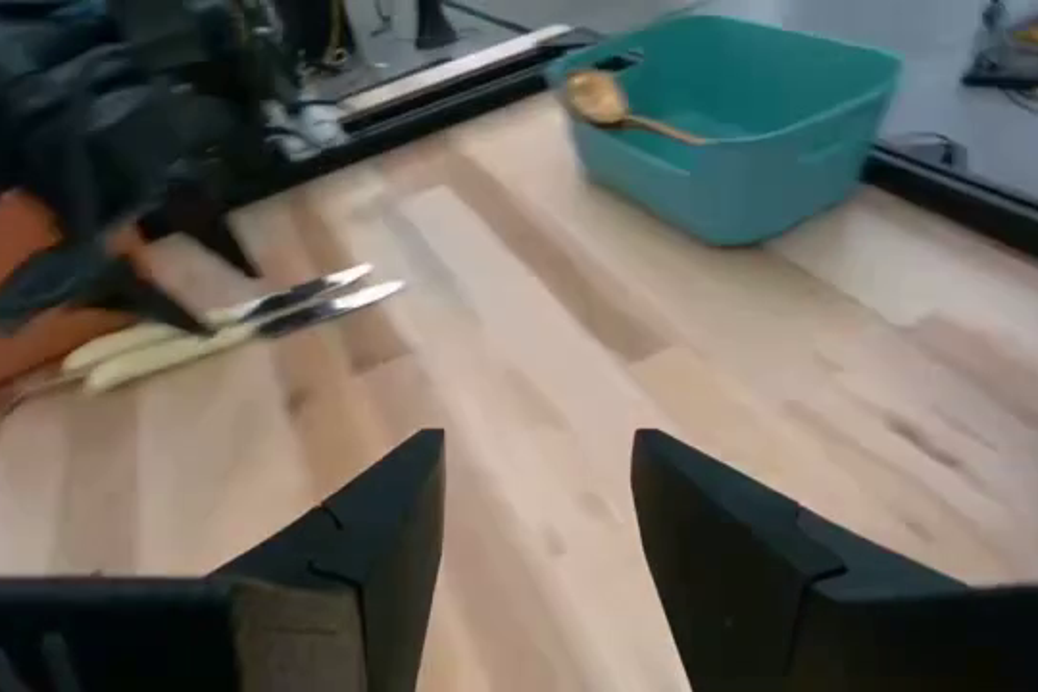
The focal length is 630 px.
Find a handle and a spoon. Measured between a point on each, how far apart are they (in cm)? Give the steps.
Handle: pixel (177, 352), depth ~ 41.7 cm
Spoon: pixel (596, 98), depth ~ 45.7 cm
Gap across the image ~ 34.3 cm
Depth gap = 45.7 - 41.7 = 4.0 cm
Straight-line distance = sqrt(gap across the image**2 + depth gap**2) = sqrt(34.3**2 + 4.0**2) = 34.5 cm
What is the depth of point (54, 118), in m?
0.28
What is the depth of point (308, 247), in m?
0.50
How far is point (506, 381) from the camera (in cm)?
34.8
